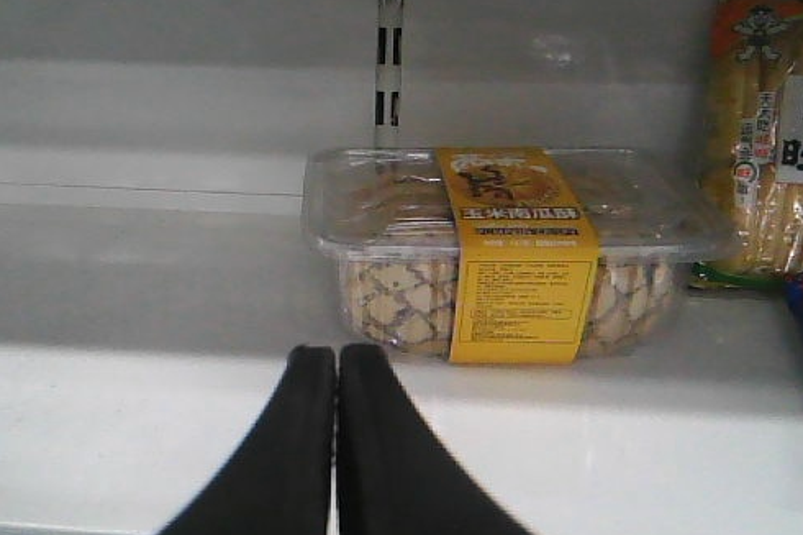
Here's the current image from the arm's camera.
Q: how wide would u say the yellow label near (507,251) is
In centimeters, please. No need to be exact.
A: 7 centimeters
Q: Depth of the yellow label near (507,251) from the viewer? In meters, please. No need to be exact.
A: 0.43 meters
